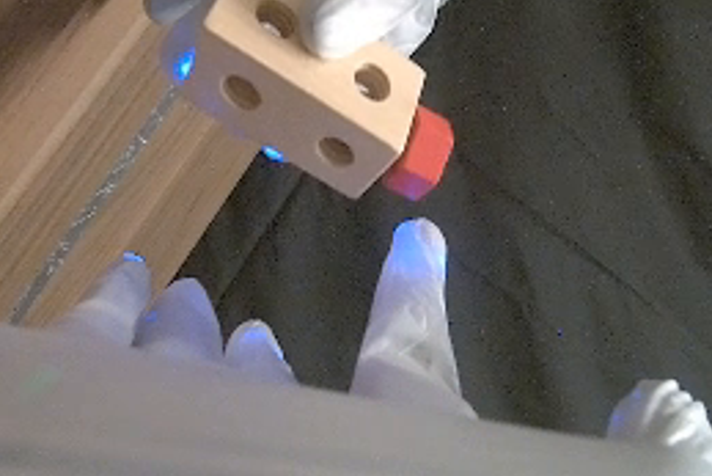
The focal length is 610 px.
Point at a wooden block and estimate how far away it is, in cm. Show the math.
Pixel: (342, 103)
Edge pixels: (207, 17), (402, 150)
Span in the image = √((402 − 207)² + (150 − 17)²) = 236 px
Real span ≈ 6.4 cm
Depth = focal length × real span / span in the image = 610 × 6.4 / 236 = 16.5 cm
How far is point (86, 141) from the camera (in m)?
0.325
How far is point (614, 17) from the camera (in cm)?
75.5
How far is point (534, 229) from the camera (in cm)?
70.0
